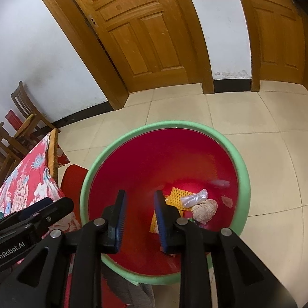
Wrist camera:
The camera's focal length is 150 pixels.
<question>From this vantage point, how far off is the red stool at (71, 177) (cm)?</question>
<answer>34.4 centimetres</answer>
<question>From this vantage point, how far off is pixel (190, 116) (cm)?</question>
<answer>101.8 centimetres</answer>
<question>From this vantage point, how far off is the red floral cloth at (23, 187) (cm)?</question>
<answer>26.7 centimetres</answer>
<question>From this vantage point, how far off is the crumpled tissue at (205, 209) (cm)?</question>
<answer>32.5 centimetres</answer>
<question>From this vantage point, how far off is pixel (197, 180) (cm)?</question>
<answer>35.0 centimetres</answer>
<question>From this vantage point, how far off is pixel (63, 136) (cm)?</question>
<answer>154.6 centimetres</answer>
